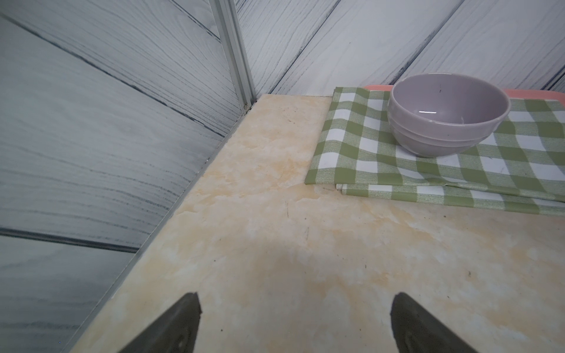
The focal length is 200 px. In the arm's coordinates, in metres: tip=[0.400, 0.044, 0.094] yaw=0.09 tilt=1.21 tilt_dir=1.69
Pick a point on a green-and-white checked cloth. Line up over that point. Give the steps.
Green-and-white checked cloth: pixel (397, 171)
Where the gripper would land: (295, 327)
Error right in the picture ≈ 0.120 m
Error up in the picture ≈ 0.133 m
Picture right, in the arm's axes = (cos(yaw), sin(yaw)) = (cos(0.09), sin(0.09)) = (0.996, 0.090)
Picture up, in the arm's axes = (-sin(yaw), cos(yaw)) = (-0.090, 0.996)
Move = error right * picture right + error up * picture up = 0.120 * (0.996, 0.090) + 0.133 * (-0.090, 0.996) = (0.108, 0.143) m
Goal = tip + move = (0.400, 0.044) + (0.108, 0.143) = (0.508, 0.187) m
Length of the move = sqrt(0.108^2 + 0.143^2) = 0.179 m
Already lined up (within 0.02 m)? 0.179 >= 0.02, so no
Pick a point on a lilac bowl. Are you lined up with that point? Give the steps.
Lilac bowl: pixel (446, 113)
Where the gripper would land: (295, 327)
Error right in the picture ≈ 0.203 m
Error up in the picture ≈ 0.208 m
Picture right, in the arm's axes = (cos(yaw), sin(yaw)) = (cos(0.09), sin(0.09)) = (0.996, 0.090)
Picture up, in the arm's axes = (-sin(yaw), cos(yaw)) = (-0.090, 0.996)
Move = error right * picture right + error up * picture up = 0.203 * (0.996, 0.090) + 0.208 * (-0.090, 0.996) = (0.183, 0.225) m
Goal = tip + move = (0.400, 0.044) + (0.183, 0.225) = (0.583, 0.269) m
Length of the move = sqrt(0.183^2 + 0.225^2) = 0.290 m
Lined up (within 0.02 m)? 0.290 >= 0.02, so no
